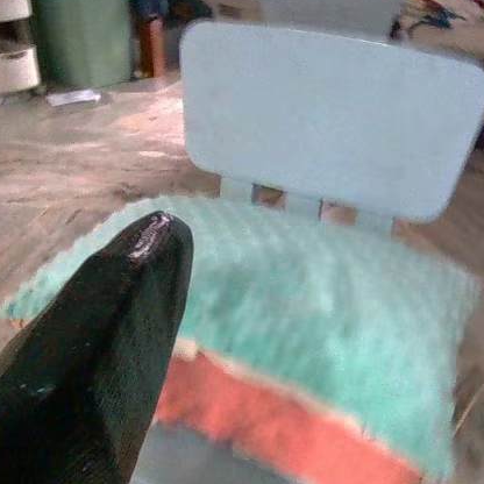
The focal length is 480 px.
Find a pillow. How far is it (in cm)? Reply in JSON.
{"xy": [324, 326], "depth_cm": 40.9}
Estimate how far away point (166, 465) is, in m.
0.461
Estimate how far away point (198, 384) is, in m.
0.447
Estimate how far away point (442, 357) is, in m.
0.405
